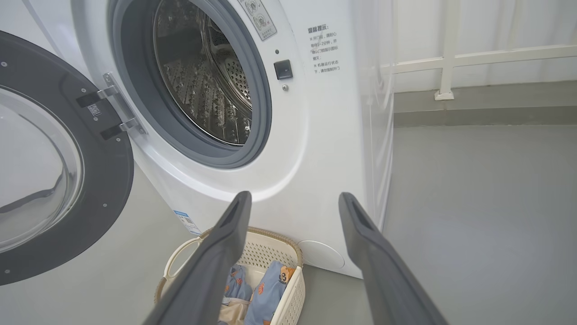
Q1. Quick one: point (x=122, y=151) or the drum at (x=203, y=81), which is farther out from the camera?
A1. The drum at (x=203, y=81).

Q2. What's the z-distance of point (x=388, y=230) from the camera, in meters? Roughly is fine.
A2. About 0.60 meters.

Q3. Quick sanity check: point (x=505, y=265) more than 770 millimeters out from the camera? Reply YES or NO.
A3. NO.

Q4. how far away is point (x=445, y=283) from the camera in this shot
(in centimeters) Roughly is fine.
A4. About 46 centimeters.

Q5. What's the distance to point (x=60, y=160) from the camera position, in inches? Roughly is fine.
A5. About 17 inches.

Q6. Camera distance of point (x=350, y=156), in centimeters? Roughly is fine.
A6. About 31 centimeters.

